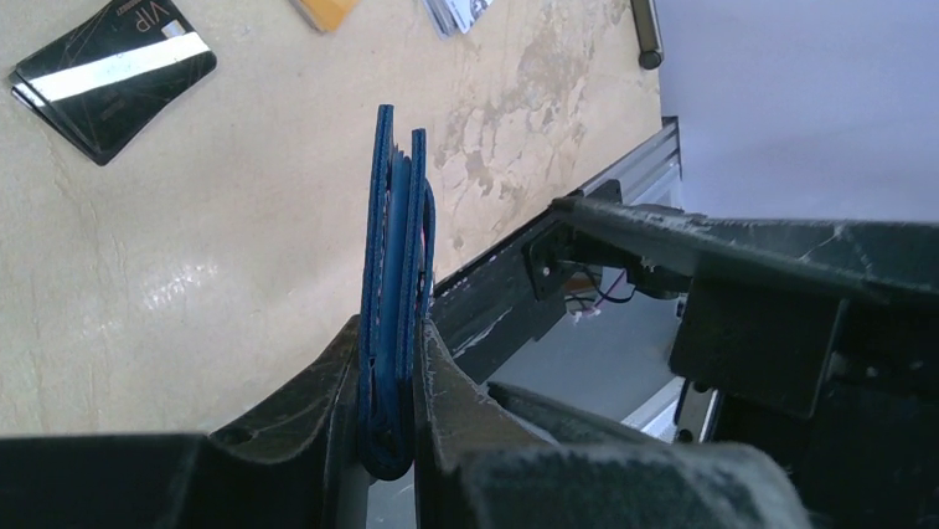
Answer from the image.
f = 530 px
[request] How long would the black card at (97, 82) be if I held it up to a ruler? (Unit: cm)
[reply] Best guess, 9.1 cm.
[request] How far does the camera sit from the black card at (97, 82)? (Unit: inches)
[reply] I'd say 10.8 in.
